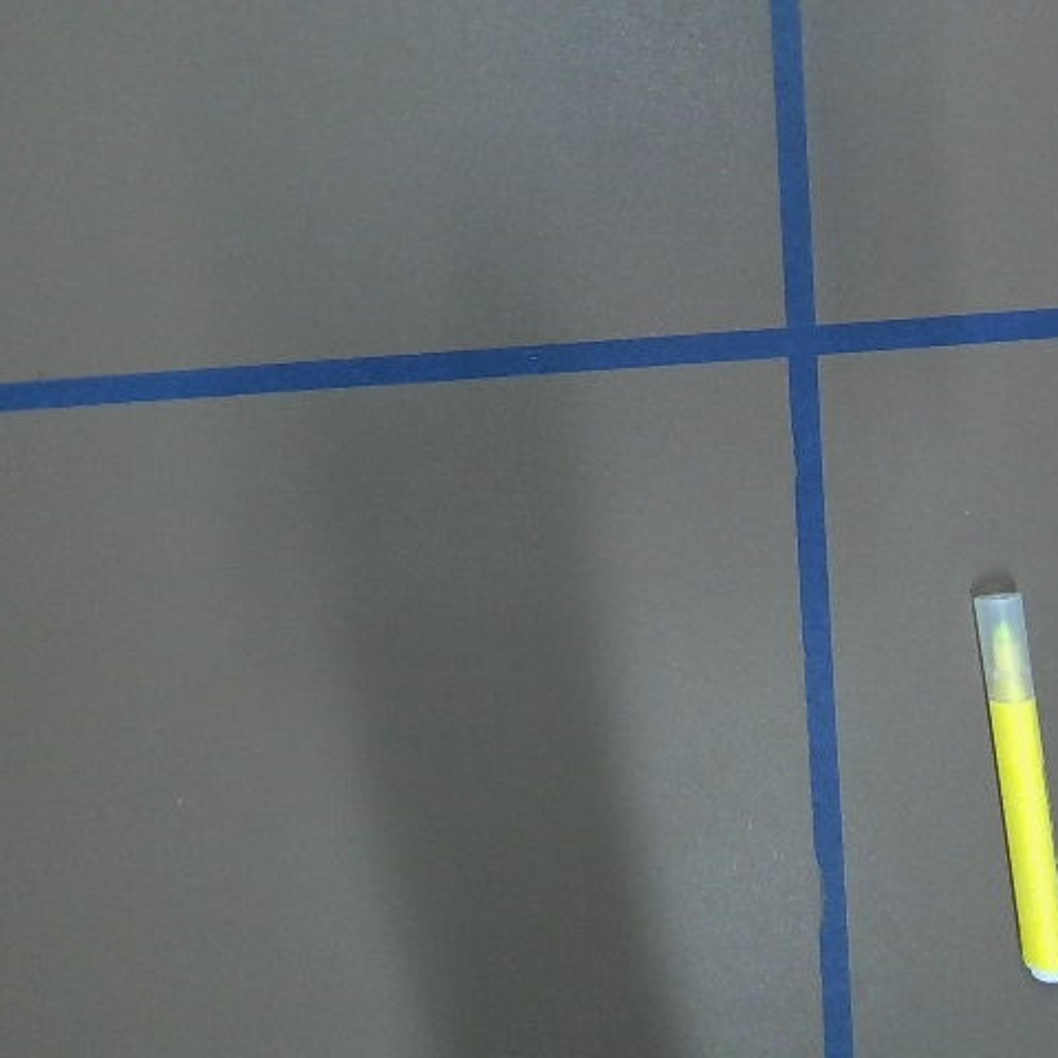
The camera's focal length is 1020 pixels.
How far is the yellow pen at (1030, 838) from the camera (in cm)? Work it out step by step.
Physical size ≈ 13.6 cm
Edges: (996, 589), (1050, 982)
Size in the image = √((1050 − 996)² + (982 − 589)²) = 397 px
Distance from the camera = focal length × physical size ÷ size in the image = 1020 × 13.6 ÷ 397 = 34.9 cm
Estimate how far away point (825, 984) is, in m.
0.361
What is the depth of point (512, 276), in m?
0.352
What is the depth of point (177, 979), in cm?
37.2
